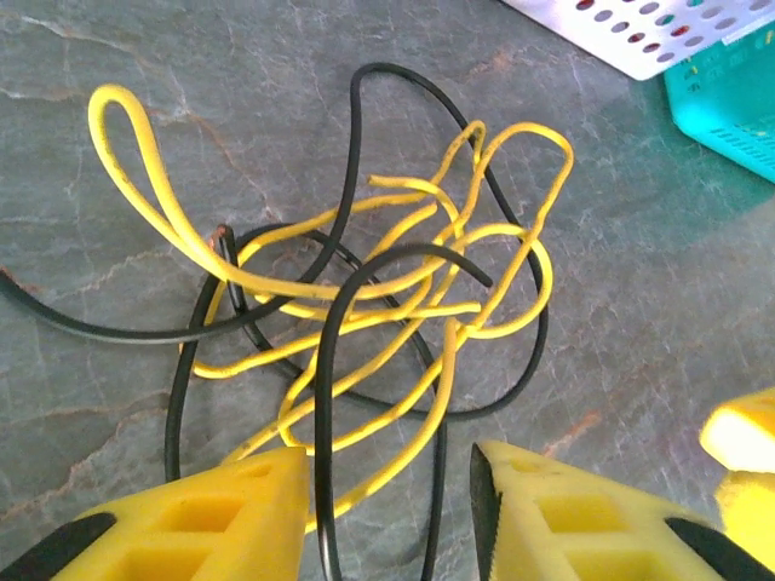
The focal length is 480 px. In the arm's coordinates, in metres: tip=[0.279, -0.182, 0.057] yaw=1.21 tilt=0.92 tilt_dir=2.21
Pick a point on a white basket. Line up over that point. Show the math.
White basket: at (642, 36)
Going straight down, the gripper lands at: (292, 458)
Gap right in the image ≈ 0.177 m
Gap up in the image ≈ 0.210 m
Image right, in the arm's axes = (cos(yaw), sin(yaw)) = (cos(1.21), sin(1.21)) = (0.353, 0.936)
Image up, in the arm's axes = (-sin(yaw), cos(yaw)) = (-0.936, 0.353)
Move = gap right × image right + gap up × image up = 0.177 × (0.353, 0.936) + 0.210 × (-0.936, 0.353) = (-0.134, 0.240) m
Goal = tip + move = (0.279, -0.182) + (-0.134, 0.240) = (0.145, 0.058) m
Distance to move = √((-0.134)² + 0.240²) = 0.275 m
Lined up to begin with (within 0.02 m)? 0.275 ≥ 0.02, so no
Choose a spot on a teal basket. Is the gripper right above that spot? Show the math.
Teal basket: at (722, 87)
Going straight down, the gripper lands at: (292, 458)
Gap right in the image ≈ 0.241 m
Gap up in the image ≈ 0.198 m
Image right, in the arm's axes = (cos(yaw), sin(yaw)) = (cos(1.21), sin(1.21)) = (0.353, 0.936)
Image up, in the arm's axes = (-sin(yaw), cos(yaw)) = (-0.936, 0.353)
Move = gap right × image right + gap up × image up = 0.241 × (0.353, 0.936) + 0.198 × (-0.936, 0.353) = (-0.100, 0.295) m
Goal = tip + move = (0.279, -0.182) + (-0.100, 0.295) = (0.179, 0.113) m
Distance to move = √((-0.100)² + 0.295²) = 0.311 m
Lined up (within 0.02 m)? 0.311 ≥ 0.02, so no
